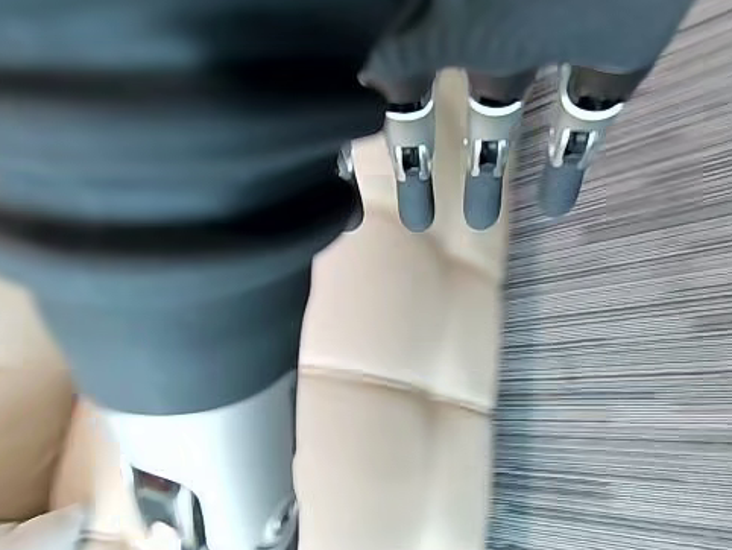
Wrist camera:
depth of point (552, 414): 660 millimeters
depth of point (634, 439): 585 millimeters
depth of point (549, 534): 609 millimeters
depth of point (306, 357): 458 millimeters
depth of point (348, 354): 461 millimeters
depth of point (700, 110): 671 millimeters
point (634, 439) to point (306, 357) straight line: 443 millimeters
